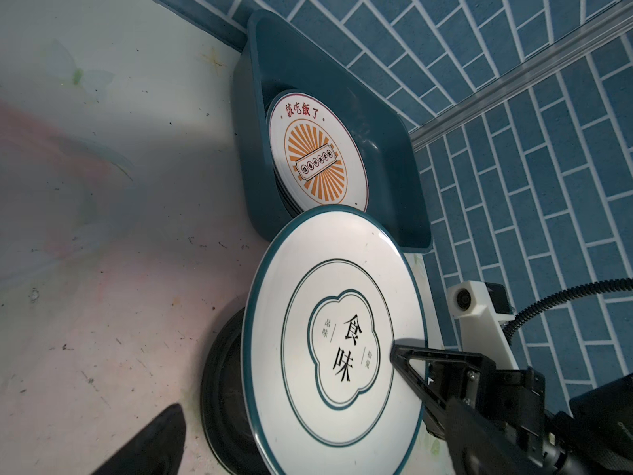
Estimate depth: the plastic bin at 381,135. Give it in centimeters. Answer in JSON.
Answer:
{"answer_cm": 52.5}
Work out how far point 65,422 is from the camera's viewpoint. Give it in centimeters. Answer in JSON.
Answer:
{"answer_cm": 15.7}
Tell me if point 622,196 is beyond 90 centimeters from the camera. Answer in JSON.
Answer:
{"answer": false}
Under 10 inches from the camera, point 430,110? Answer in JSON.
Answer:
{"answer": false}
